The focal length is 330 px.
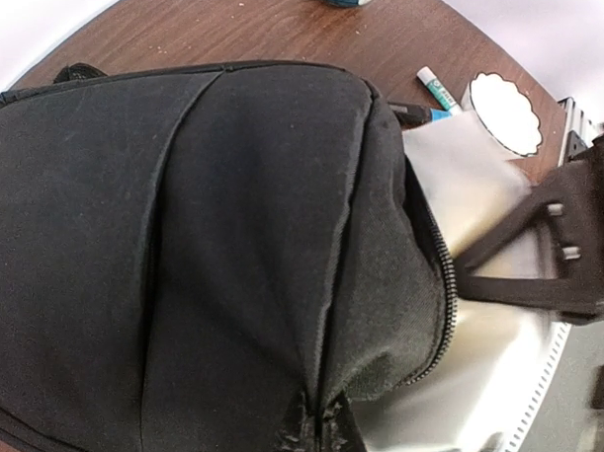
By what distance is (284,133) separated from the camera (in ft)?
0.42

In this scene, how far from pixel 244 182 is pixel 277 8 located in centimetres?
40.6

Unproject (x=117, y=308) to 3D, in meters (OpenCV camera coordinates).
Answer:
(-0.083, 0.037, 0.131)

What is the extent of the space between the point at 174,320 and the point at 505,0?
2.256ft

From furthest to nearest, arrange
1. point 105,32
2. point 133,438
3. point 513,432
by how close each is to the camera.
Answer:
point 105,32 → point 513,432 → point 133,438

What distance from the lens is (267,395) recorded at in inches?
4.18

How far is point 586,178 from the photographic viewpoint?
0.337ft

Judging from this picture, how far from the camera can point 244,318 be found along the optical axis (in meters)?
0.12

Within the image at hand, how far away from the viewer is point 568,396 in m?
0.34

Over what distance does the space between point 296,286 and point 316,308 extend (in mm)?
11

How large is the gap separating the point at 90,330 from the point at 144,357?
3.0 cm

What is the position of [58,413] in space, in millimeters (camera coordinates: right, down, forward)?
(-116, 87, 111)

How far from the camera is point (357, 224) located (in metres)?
0.10

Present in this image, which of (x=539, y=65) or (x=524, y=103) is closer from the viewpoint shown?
(x=524, y=103)

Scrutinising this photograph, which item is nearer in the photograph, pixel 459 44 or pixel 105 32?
pixel 105 32

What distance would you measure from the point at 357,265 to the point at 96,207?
12.9 cm

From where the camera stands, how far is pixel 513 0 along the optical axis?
0.42 m

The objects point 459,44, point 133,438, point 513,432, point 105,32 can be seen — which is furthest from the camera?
point 459,44

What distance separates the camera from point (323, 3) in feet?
1.41

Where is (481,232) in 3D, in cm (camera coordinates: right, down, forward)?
(7.9, 0.3, 13.2)

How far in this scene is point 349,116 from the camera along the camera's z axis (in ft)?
0.40

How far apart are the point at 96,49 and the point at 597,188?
515mm

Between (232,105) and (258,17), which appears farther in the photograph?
(258,17)
